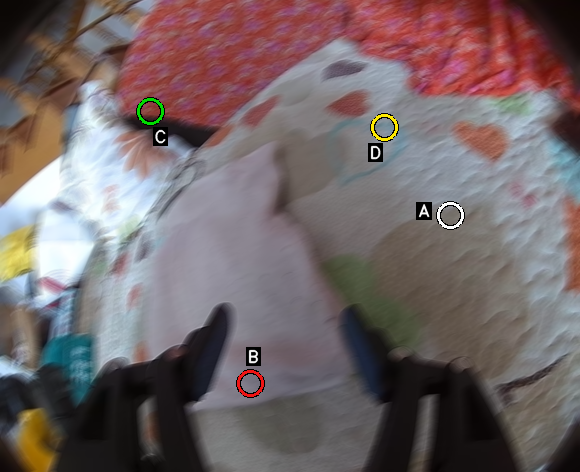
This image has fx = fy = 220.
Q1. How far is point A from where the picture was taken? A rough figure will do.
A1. Point A sits 13cm from the camera.

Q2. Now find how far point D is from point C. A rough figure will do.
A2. The segment joining point C and point D has a length of 52cm.

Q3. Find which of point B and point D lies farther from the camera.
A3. Looking at point B and point D, the one further back is point D.

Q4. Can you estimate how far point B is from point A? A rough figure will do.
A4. distance from point A to point B is roughly 19cm

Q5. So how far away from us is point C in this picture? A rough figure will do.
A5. The distance between the camera and point C comes out to 39cm.

